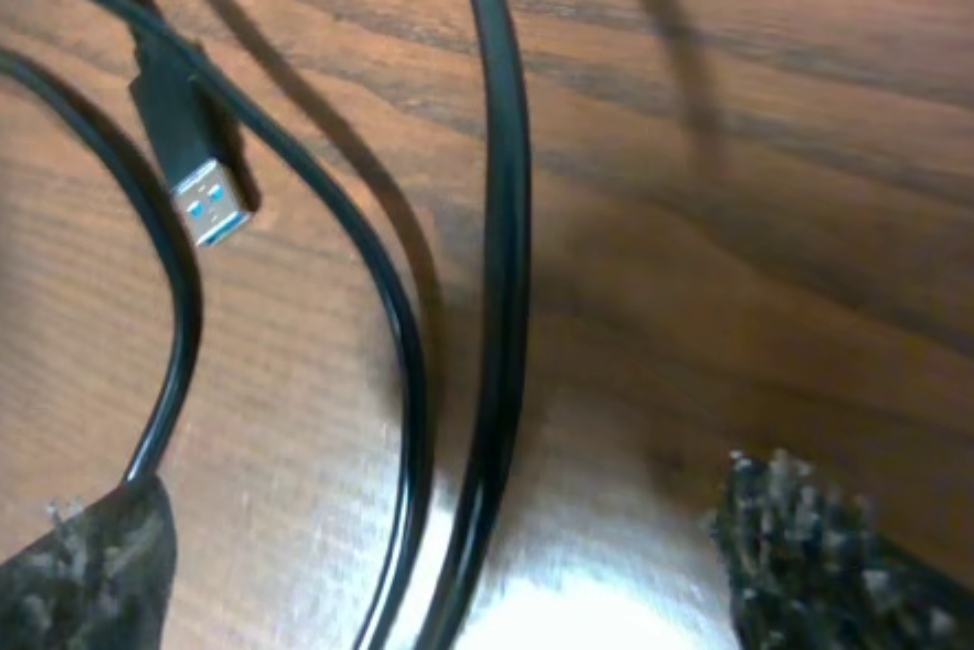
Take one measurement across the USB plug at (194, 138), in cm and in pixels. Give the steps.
Actual size: about 1.5 cm
Opposite edges: (154, 154), (220, 128)
Size in the image = sqrt((220 - 154)^2 + (154 - 128)^2) = 71 px
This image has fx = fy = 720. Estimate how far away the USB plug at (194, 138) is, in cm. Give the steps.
Depth = focal length * actual size / size in the image = 720 * 1.5 / 71 = 15.2 cm
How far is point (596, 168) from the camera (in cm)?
11.7
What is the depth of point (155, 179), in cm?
15.8
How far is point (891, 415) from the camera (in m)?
0.099
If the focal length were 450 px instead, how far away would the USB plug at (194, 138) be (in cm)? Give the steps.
Depth = focal length * actual size / size in the image = 450 * 1.5 / 71 = 9.5 cm
